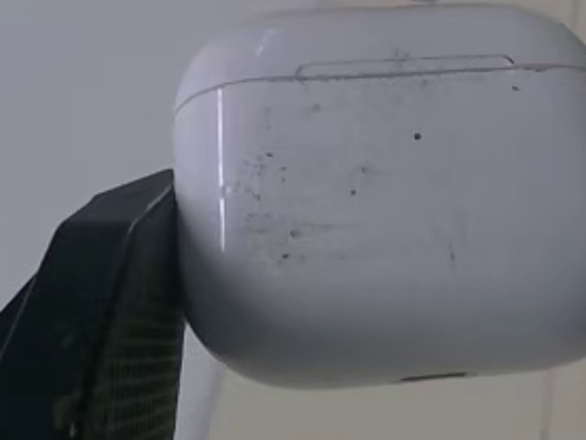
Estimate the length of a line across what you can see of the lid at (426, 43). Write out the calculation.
Physical size ≈ 4.4 cm
Opposite edges: (194, 62), (569, 32)
Size in the image = sqrt((569 - 194)^2 + (62 - 32)^2) = 376 px
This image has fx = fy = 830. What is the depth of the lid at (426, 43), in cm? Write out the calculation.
Distance from the camera = focal length * physical size / size in the image = 830 * 4.4 / 376 = 9.7 cm
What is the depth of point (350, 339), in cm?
8.4
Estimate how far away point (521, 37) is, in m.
0.096
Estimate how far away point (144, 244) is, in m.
0.079
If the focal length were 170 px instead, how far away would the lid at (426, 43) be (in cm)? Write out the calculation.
Distance from the camera = focal length * physical size / size in the image = 170 * 4.4 / 376 = 2.0 cm
